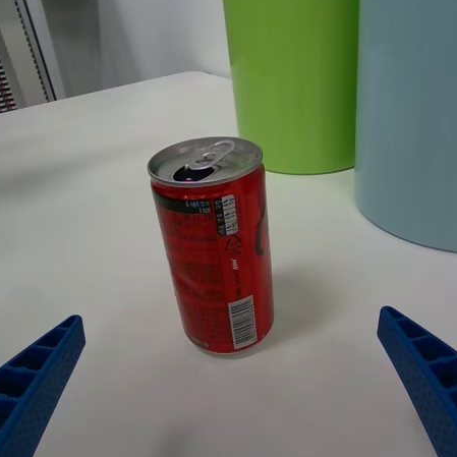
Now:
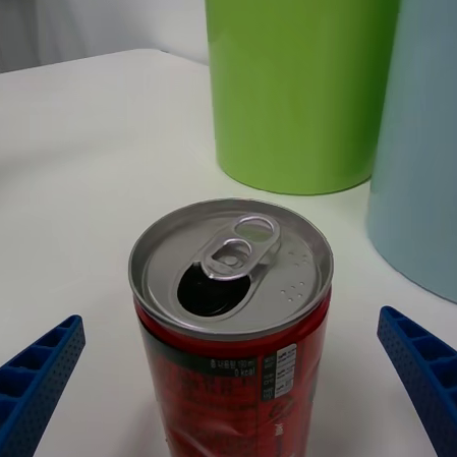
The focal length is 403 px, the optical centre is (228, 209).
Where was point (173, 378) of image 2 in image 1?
[169, 222]
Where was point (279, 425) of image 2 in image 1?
[234, 261]
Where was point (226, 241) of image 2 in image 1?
[204, 154]
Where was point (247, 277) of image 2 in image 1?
[211, 167]
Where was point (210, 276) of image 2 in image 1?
[191, 168]
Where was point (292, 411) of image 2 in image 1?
[242, 252]
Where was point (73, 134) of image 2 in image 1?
[128, 139]
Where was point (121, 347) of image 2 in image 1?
[155, 269]
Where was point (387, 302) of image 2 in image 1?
[358, 243]
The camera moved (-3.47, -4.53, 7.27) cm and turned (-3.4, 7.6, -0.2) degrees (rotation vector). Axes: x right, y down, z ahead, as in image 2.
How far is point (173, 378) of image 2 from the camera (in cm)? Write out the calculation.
Same point in image 1: (169, 222)
Lens distortion: small
Without the rotation = (169, 222) rotated by (3.4, -7.6, 0.2) degrees = (113, 198)
Parallax in y = 198 - 378 = -180 px
Pixels from centre = 198 - 209 = -11 px
Depth = (focal length * move down - pixels from centre * move ahead) / parallax = (403 * (-4.53) - (-11) * 7.27) / (-180) = (-1825.59 - (-79.97)) / (-180) = -1745.62 / (-180) = 9.7 cm
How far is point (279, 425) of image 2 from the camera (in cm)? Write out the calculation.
Same point in image 1: (234, 261)
Lens distortion: small
Without the rotation = (234, 261) rotated by (3.4, -7.6, 0.2) degrees = (180, 237)
Parallax in y = 237 - 425 = -188 px
Pixels from centre = 237 - 209 = 28 px
Depth = (focal length * move down - pixels from centre * move ahead) / parallax = (403 * (-4.53) - 28 * 7.27) / (-188) = (-1825.59 - 203.56) / (-188) = -2029.15 / (-188) = 10.8 cm
